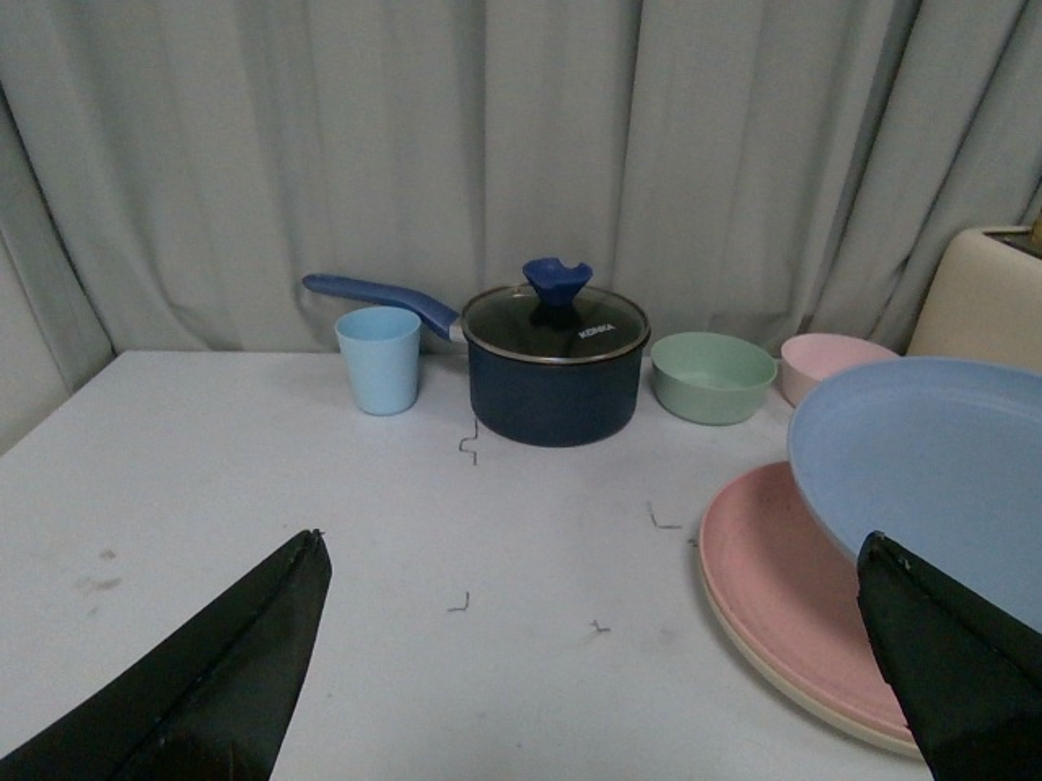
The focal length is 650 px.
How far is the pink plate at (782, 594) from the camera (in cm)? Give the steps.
Real size ≈ 18.1 cm
Edges: (719, 493), (888, 750)
Apparent size = √((888 - 719)² + (750 - 493)²) = 308 px
Depth = focal length · real size / apparent size = 650 · 18.1 / 308 = 38.2 cm
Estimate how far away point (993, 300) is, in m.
0.566
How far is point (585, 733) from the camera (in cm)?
34.3
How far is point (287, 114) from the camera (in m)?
0.560
